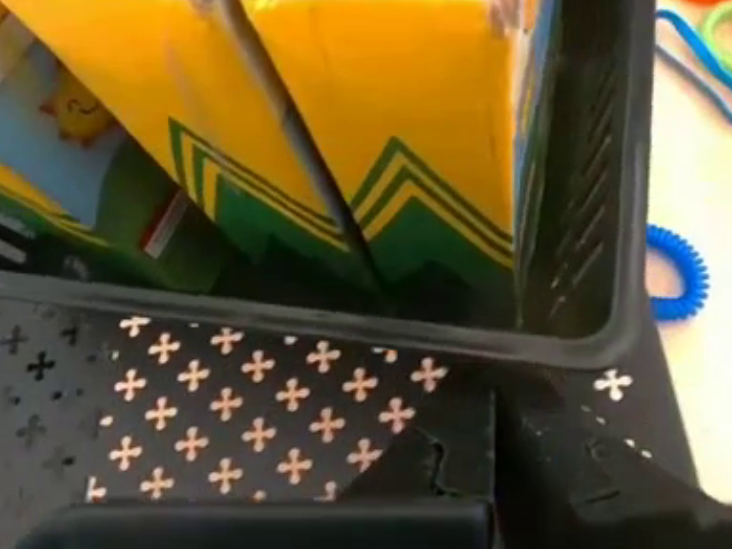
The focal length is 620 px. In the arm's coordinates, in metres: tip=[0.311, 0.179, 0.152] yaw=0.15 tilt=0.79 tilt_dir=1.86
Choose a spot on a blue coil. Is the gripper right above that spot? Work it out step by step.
Blue coil: pixel (671, 276)
Where the gripper would land: (519, 475)
Gap right in the picture ~ 0.074 m
Gap up in the picture ~ 0.085 m
Picture right, in the arm's axes = (cos(yaw), sin(yaw)) = (cos(0.15), sin(0.15)) = (0.989, 0.149)
Picture up, in the arm's axes = (-sin(yaw), cos(yaw)) = (-0.149, 0.989)
Move = gap right * picture right + gap up * picture up = 0.074 * (0.989, 0.149) + 0.085 * (-0.149, 0.989) = (0.061, 0.095) m
New position = tip + move = (0.311, 0.179) + (0.061, 0.095) = (0.372, 0.274) m
Length of the move = sqrt(0.061**2 + 0.095**2) = 0.113 m
Lined up (within 0.02 m)? 0.113 >= 0.02, so no
